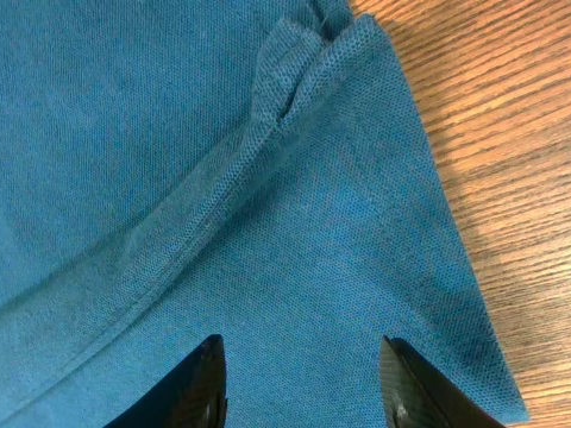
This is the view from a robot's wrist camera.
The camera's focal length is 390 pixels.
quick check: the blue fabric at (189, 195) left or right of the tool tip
Confirmed: left.

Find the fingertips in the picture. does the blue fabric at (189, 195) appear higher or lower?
The blue fabric at (189, 195) is higher in the picture.

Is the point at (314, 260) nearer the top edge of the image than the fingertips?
Yes.

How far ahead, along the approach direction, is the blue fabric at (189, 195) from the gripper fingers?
Roughly 6.5 cm.

